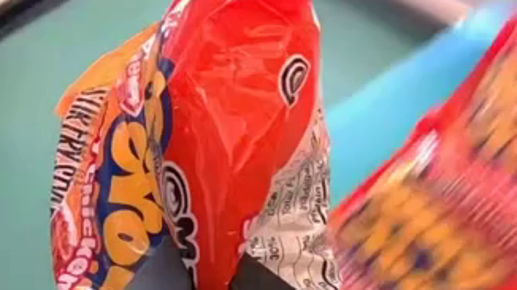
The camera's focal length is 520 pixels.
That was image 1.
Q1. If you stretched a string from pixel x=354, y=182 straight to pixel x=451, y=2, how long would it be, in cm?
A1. 17.6

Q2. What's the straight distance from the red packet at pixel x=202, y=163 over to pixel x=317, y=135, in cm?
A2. 3.0

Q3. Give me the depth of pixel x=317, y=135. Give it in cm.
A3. 10.3

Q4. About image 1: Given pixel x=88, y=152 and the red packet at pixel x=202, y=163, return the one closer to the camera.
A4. red packet at pixel x=202, y=163

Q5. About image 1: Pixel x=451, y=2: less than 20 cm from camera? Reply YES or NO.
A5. NO

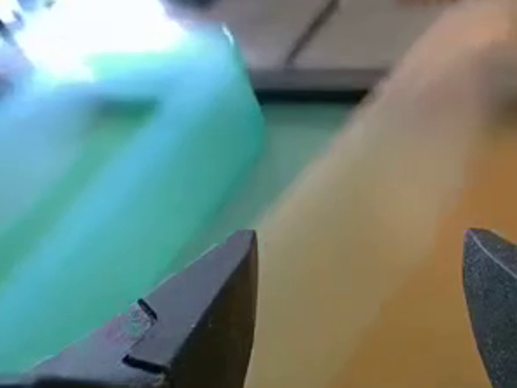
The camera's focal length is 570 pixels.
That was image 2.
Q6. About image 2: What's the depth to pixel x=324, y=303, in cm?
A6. 20.4

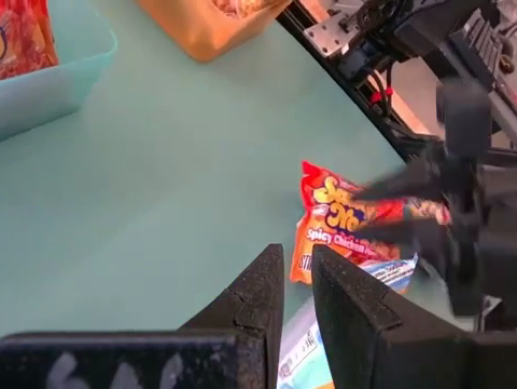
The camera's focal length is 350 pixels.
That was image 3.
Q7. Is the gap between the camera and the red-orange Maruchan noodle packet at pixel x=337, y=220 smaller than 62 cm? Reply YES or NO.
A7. YES

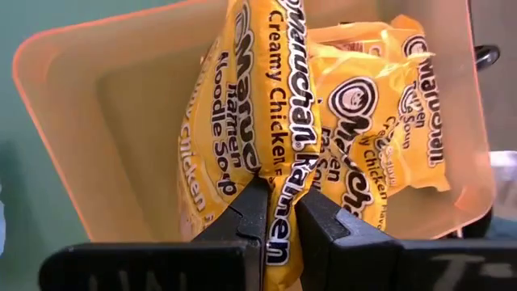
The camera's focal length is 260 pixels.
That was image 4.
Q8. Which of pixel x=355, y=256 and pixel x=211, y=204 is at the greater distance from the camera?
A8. pixel x=211, y=204

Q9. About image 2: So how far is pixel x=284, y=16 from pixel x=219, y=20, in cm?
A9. 43.5

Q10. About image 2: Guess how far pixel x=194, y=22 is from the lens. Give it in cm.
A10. 302.7

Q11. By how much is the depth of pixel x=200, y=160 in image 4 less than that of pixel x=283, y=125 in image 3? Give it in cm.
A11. 30.1

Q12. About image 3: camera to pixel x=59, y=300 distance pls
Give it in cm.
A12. 21.6

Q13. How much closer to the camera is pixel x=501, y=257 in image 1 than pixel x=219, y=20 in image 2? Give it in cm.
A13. 268.4

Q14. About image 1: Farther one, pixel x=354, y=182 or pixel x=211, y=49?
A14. pixel x=354, y=182

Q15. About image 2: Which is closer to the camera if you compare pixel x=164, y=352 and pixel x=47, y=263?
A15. pixel x=164, y=352

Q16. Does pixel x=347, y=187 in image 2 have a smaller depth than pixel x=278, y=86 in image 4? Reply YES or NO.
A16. NO

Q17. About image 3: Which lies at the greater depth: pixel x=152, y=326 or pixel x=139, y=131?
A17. pixel x=139, y=131

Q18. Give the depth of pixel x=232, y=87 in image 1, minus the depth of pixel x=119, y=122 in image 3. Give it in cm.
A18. -21.1

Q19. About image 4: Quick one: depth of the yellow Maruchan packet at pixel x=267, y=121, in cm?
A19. 8.9

